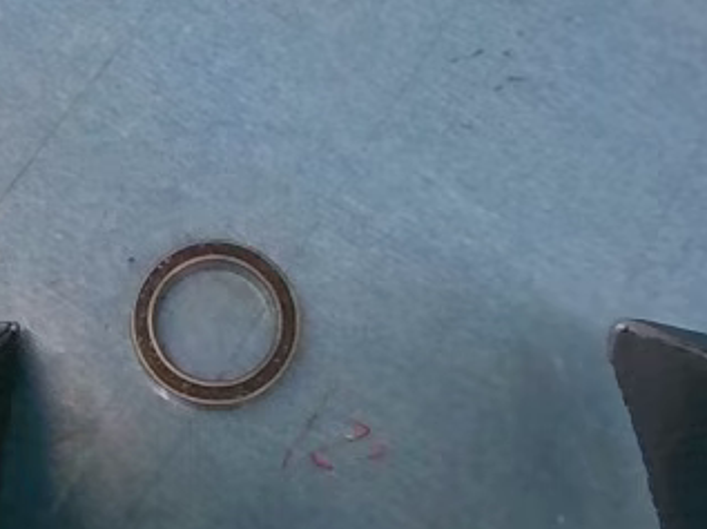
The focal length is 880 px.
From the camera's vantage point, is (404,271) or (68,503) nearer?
(68,503)

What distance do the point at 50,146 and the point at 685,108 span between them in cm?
9.4

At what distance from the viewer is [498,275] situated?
12.3cm

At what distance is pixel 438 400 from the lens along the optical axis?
4.47 inches

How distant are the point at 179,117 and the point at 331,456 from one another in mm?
49

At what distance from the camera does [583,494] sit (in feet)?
0.375

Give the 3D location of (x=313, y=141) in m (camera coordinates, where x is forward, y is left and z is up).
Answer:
(0.123, 0.006, 0.017)

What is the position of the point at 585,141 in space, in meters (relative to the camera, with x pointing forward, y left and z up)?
(0.134, -0.033, 0.018)

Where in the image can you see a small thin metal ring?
(215, 324)

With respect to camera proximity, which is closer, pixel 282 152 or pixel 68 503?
pixel 68 503

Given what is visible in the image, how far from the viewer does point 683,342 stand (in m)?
0.096

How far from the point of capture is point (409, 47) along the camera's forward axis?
13.2 centimetres

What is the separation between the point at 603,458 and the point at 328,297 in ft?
0.129

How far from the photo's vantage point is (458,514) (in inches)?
4.31

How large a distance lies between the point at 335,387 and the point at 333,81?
44mm

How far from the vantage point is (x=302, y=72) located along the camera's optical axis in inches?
4.95

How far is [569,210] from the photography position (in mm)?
130
